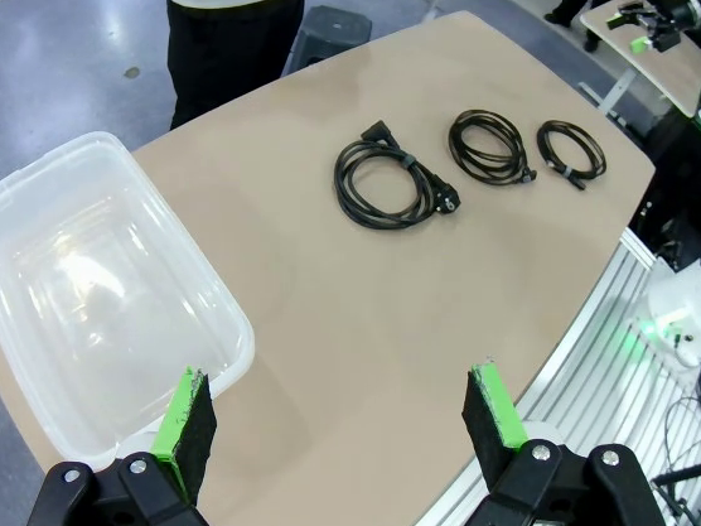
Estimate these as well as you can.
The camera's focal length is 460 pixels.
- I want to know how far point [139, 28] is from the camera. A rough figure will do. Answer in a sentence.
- It's roughly 2.0 m from the lens.
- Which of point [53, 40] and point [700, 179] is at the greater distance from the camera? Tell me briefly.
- Farther: point [53, 40]
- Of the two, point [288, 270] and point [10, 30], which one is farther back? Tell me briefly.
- Point [10, 30], I'd say.
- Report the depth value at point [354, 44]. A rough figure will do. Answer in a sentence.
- I'd say 1.6 m.
